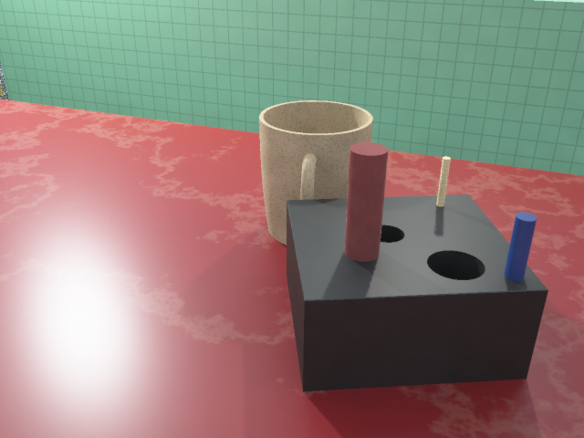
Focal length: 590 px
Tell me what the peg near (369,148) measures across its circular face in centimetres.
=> 2.2
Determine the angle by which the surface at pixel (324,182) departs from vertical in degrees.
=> 2
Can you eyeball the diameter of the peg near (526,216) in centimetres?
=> 1.1
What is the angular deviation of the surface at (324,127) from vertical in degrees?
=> 1
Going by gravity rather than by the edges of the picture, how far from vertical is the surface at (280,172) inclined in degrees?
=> 2
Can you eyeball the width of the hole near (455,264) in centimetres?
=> 3.5
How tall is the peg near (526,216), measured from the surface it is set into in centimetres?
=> 3.9
